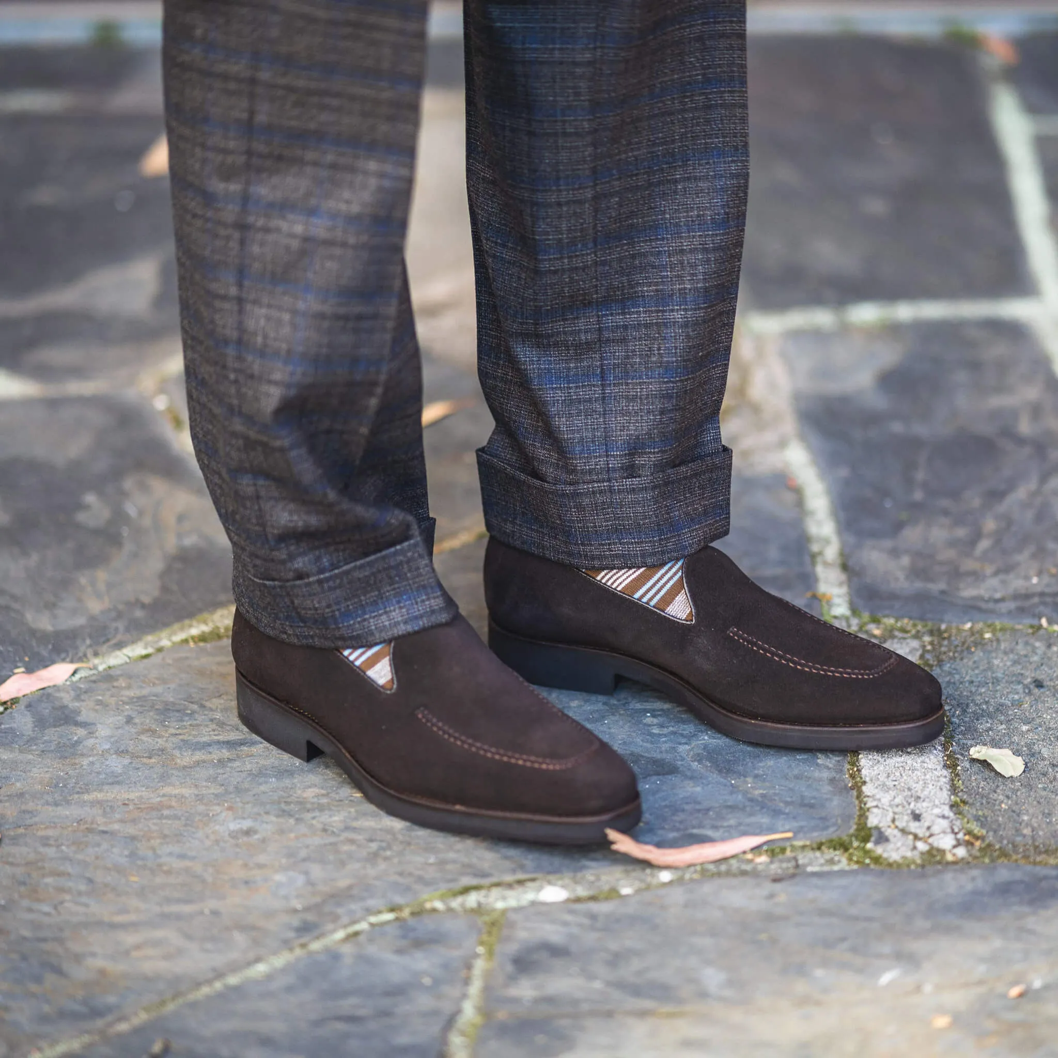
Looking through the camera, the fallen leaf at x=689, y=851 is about 40 inches away.
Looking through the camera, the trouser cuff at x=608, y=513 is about 43 inches away.
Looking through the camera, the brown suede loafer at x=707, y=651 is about 43 inches away.
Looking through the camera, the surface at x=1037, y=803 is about 42 inches away.
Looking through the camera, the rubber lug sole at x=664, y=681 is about 44 inches away.
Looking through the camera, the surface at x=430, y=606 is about 41 inches away.
